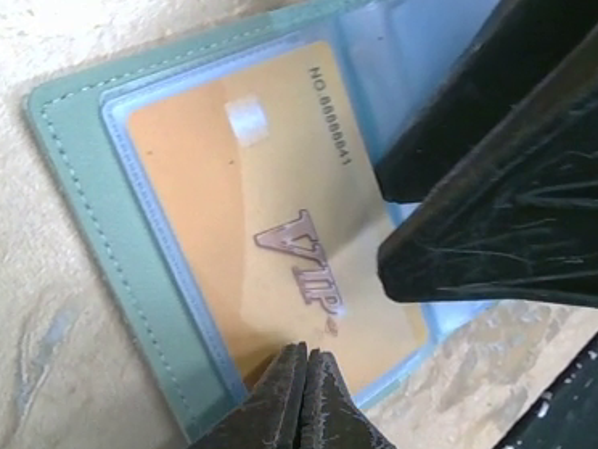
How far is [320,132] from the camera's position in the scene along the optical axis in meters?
0.154

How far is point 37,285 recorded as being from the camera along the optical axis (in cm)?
13.0

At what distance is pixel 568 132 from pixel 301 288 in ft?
0.243

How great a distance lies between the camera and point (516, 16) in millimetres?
138

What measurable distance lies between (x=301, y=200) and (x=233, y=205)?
1.7 centimetres

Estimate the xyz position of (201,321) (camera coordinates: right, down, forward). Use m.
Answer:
(-0.022, 0.022, 0.142)

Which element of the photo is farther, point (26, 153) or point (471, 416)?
point (471, 416)

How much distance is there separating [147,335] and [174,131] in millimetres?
45

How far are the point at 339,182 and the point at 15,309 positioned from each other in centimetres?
7.8

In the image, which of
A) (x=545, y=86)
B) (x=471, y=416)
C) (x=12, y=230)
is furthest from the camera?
(x=471, y=416)

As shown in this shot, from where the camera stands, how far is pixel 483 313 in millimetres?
201

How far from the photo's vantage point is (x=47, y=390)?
13.2 cm

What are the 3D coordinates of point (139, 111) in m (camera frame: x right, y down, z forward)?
(-0.033, -0.023, 0.134)

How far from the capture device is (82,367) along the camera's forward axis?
0.136 meters

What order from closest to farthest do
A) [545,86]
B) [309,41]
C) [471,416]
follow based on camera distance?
1. [545,86]
2. [309,41]
3. [471,416]

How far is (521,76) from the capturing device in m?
0.145

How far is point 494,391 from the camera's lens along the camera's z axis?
0.680ft

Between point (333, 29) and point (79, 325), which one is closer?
point (79, 325)

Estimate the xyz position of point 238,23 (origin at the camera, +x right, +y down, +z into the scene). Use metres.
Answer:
(-0.014, -0.046, 0.148)

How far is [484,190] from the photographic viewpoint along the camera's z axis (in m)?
0.115

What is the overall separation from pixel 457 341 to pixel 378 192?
0.063m

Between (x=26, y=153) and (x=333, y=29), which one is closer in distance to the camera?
(x=26, y=153)

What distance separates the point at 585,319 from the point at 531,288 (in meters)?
0.128
